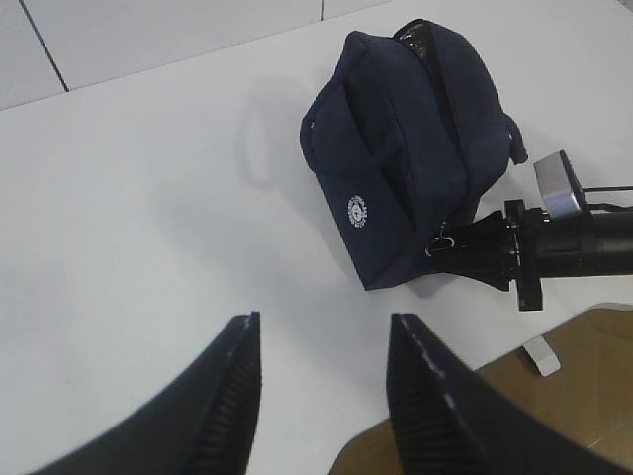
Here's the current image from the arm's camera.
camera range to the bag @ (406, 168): 17.1 inches
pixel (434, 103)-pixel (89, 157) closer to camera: Pixel (434, 103)
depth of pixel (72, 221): 23.7 inches
